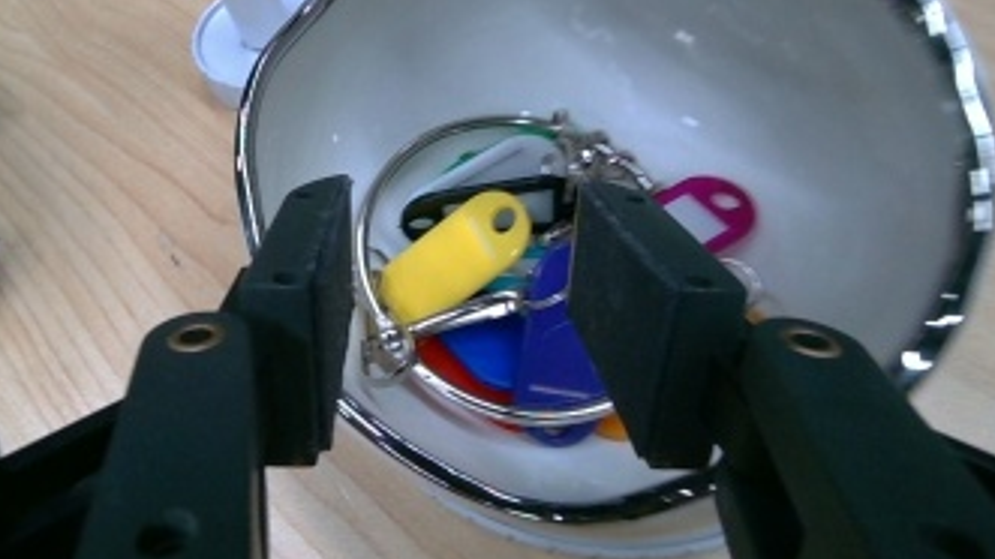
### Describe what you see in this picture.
A dark gripper with its jaws open is over a pale bowl with a shiny rim on a wooden surface, and in the bowl are plastic key tags in several colours and a large metal ring.

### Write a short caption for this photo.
Colourful key tags in a silver-rimmed bowl

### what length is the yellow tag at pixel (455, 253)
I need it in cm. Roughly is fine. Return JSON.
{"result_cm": 4}

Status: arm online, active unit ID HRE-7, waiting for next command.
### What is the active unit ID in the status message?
HRE-7

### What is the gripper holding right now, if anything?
Nothing, it looks open and empty

